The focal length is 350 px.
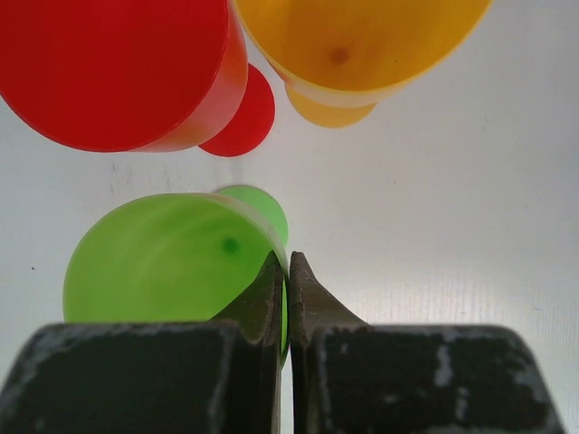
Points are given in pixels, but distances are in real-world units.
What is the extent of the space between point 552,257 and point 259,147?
248 mm

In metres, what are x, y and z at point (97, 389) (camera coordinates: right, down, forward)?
(-0.017, 0.015, 0.031)

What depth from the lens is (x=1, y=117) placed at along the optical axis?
28.6cm

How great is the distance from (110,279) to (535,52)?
31.1 centimetres

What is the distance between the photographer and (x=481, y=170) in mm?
270

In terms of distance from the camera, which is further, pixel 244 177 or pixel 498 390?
pixel 244 177

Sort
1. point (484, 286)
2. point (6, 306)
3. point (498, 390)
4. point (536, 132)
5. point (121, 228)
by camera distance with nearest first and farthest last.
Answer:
1. point (498, 390)
2. point (121, 228)
3. point (536, 132)
4. point (484, 286)
5. point (6, 306)

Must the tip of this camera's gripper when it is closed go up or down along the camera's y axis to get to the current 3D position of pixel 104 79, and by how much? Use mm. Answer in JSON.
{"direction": "up", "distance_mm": 77}

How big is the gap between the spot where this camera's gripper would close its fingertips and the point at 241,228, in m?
0.05

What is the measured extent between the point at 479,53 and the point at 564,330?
23.2 centimetres

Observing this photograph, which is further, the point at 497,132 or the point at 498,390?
the point at 497,132

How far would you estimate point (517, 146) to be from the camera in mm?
265

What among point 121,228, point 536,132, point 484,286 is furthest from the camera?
point 484,286

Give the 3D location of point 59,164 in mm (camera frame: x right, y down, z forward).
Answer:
(-194, -45, 289)

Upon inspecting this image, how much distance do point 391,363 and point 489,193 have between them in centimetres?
28.2

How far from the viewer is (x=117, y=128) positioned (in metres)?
0.13

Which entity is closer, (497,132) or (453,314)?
(497,132)

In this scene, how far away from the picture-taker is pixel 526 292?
0.927 ft

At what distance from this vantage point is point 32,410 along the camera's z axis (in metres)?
0.03

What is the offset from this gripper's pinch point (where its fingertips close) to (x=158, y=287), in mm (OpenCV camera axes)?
(-60, 14, 15)

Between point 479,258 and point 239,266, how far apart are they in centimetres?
20.0

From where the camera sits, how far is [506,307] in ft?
0.94

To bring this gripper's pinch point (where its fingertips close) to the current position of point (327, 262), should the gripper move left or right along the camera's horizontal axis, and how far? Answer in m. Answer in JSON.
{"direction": "right", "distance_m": 0.031}

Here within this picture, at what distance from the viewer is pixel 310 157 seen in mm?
276

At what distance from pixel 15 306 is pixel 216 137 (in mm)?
241

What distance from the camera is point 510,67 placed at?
25.7 centimetres

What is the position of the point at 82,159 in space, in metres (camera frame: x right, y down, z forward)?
(-0.173, -0.048, 0.288)
